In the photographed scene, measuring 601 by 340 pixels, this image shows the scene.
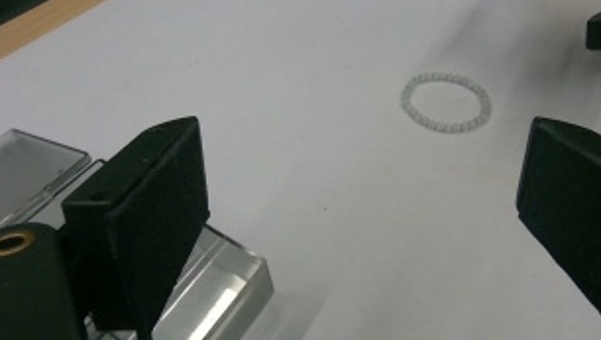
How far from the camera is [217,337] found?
0.620 ft

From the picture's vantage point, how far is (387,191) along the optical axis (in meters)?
0.271

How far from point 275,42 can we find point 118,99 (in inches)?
5.53

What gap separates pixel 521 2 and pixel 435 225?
0.878ft

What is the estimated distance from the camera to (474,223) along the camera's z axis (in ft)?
0.820

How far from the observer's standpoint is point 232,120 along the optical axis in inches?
12.87

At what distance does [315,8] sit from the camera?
41.4cm

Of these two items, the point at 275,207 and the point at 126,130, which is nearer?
the point at 275,207

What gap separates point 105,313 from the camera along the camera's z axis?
0.251 ft

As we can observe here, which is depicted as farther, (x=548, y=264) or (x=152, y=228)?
(x=548, y=264)

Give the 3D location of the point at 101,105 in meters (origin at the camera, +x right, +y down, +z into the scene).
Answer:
(-0.158, -0.052, 0.352)

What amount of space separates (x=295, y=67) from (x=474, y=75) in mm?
146

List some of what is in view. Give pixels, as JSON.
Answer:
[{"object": "bracelet", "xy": [446, 103]}]

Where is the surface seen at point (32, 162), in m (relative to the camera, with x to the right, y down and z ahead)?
(-0.190, -0.006, 0.317)

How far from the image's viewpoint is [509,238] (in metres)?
0.241

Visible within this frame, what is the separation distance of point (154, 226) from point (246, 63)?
30.5 cm

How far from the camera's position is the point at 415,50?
358 millimetres

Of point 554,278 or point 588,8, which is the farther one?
point 588,8
